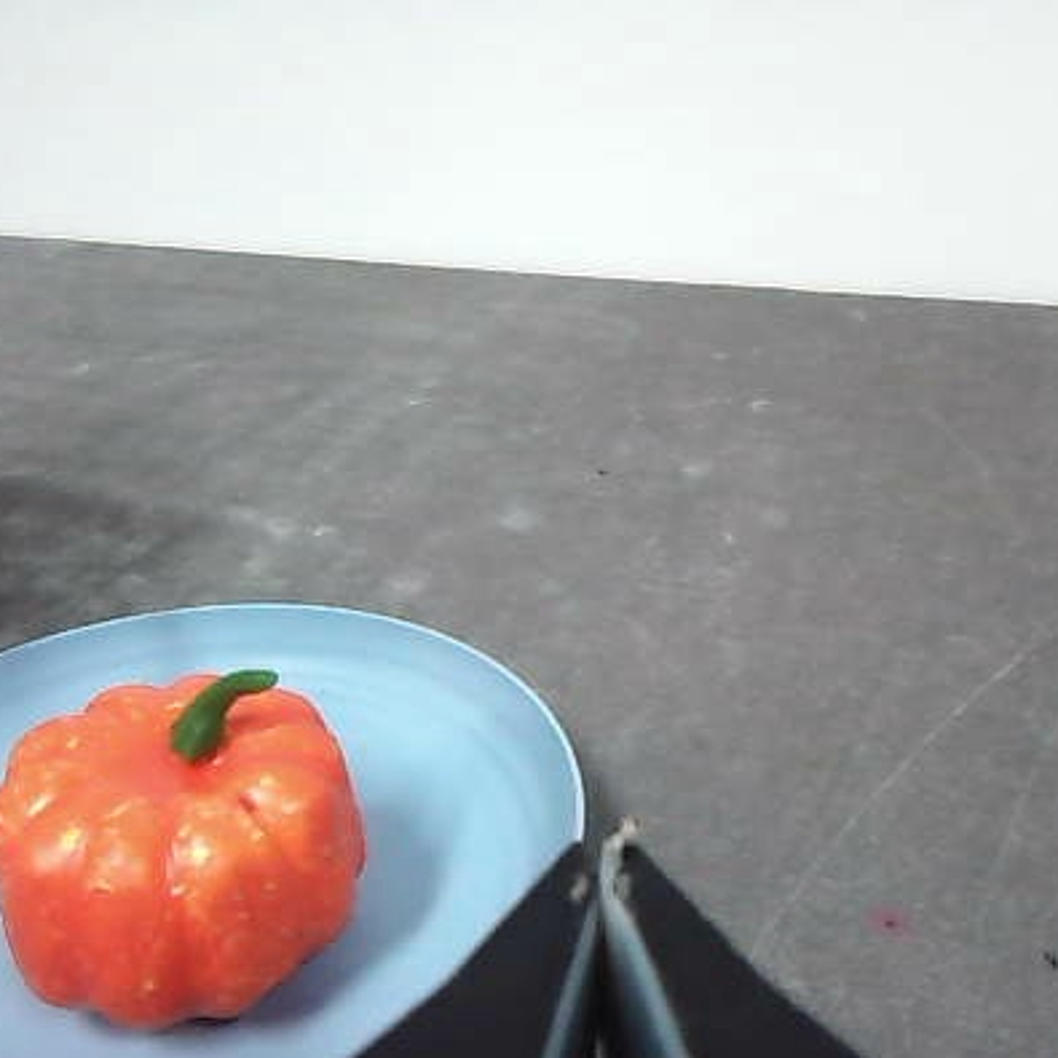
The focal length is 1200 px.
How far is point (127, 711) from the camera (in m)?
0.269
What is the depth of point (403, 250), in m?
0.782
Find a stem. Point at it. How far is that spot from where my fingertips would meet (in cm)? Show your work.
Where the fingertips would meet: at (601, 872), depth ≈ 13.4 cm
Stem: at (196, 729), depth ≈ 25.6 cm
Forward = object depth - fingertip depth = 25.6 - 13.4 = 12.2 cm
Right of the fingertips ≈ -8.6 cm
Down from the fingertips ≈ -0.7 cm
Distance = sqrt(forward^2 + right^2 + down^2) = sqrt(12.2^2 + (-8.6)^2 + (-0.7)^2) = 14.9 cm
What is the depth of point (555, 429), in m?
0.554
